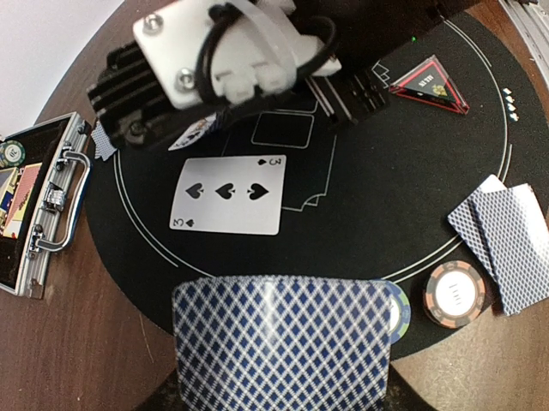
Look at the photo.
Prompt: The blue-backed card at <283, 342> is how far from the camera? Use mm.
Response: 61 mm

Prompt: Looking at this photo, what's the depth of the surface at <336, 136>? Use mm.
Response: 210 mm

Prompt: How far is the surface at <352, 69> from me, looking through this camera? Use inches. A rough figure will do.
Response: 5 in

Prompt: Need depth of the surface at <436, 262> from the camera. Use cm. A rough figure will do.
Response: 16 cm

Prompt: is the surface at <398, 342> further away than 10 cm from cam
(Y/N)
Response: Y

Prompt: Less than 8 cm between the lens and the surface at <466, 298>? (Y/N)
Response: N

